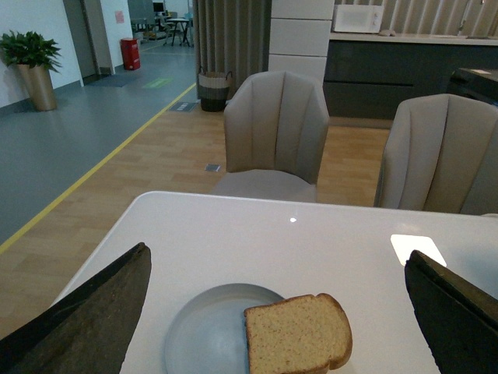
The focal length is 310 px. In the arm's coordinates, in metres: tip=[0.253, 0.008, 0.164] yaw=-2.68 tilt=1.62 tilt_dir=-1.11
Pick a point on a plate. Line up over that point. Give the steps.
Plate: pixel (203, 328)
Where the gripper would land: below the picture
Offset right in the picture ≈ -0.071 m
Offset up in the picture ≈ 0.243 m
Picture right, in the arm's axes = (cos(yaw), sin(yaw)) = (cos(-2.68), sin(-2.68)) = (-0.895, -0.445)
Picture up, in the arm's axes = (-sin(yaw), cos(yaw)) = (0.445, -0.895)
Move = offset right × picture right + offset up × picture up = -0.071 × (-0.895, -0.445) + 0.243 × (0.445, -0.895) = (0.172, -0.186) m
Target = tip + move = (0.253, 0.008) + (0.172, -0.186) = (0.425, -0.178) m
Length of the move = √(0.172² + (-0.186)²) = 0.253 m
Lined up to begin with (within 0.02 m)? 0.253 ≥ 0.02, so no
